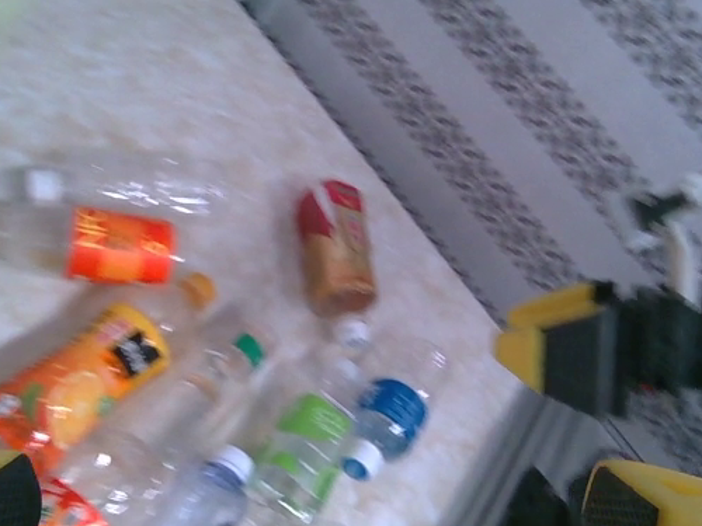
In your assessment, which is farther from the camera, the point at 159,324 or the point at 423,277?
the point at 423,277

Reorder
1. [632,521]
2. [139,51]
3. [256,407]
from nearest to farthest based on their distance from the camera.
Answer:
[632,521] → [256,407] → [139,51]

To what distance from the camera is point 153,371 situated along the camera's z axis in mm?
379

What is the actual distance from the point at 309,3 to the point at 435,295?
479 mm

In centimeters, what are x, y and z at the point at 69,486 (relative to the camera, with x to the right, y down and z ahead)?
(-16.7, 13.3, 31.0)

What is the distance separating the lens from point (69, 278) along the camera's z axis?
40.0 centimetres

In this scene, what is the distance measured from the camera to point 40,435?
30.2cm

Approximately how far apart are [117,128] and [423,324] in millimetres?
404

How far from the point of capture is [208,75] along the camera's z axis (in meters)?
0.675

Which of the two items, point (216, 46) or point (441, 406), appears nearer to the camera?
point (441, 406)

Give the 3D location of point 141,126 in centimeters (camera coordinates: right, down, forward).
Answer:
(-21.7, -14.1, 56.1)

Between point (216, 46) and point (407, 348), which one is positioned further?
point (216, 46)

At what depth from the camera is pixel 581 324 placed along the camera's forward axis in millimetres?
296

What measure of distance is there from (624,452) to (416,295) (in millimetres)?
388

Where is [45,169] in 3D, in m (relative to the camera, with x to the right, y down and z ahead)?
(-0.248, -0.077, 0.430)

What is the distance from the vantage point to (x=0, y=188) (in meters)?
0.429

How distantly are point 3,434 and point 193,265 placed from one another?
0.242 meters

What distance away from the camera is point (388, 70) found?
80.9 cm

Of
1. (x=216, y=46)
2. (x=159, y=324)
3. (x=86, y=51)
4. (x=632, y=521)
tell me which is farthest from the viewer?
(x=216, y=46)

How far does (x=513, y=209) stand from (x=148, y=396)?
0.556 metres

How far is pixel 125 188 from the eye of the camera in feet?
1.651

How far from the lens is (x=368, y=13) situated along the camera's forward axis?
0.796m

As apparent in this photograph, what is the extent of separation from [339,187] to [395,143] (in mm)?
271
